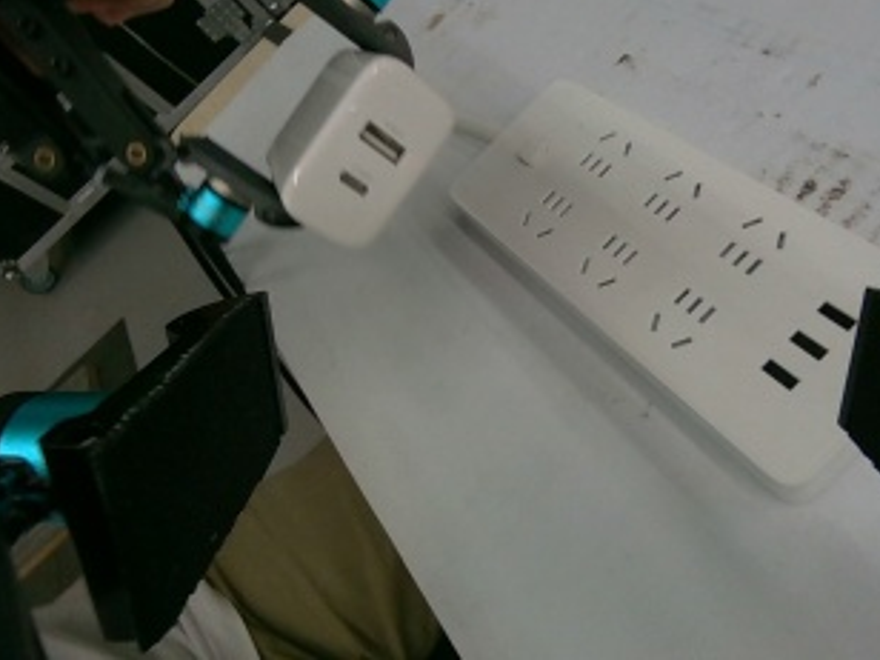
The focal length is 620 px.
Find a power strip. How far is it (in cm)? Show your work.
Location: (712, 275)
Edge pixels: (626, 355), (755, 184)
Apparent span = √((755 - 626)² + (355 - 184)²) = 214 px
True span ≈ 8.6 cm
Distance = focal length × true span / apparent span = 620 × 8.6 / 214 = 24.9 cm
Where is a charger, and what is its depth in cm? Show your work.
Location: (367, 127)
Edge pixels: (300, 222), (410, 69)
Apparent span = √((410 - 300)² + (222 - 69)²) = 188 px
True span ≈ 4.7 cm
Distance = focal length × true span / apparent span = 620 × 4.7 / 188 = 15.5 cm
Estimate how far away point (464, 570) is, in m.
0.261
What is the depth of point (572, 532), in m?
0.248
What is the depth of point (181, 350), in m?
0.075
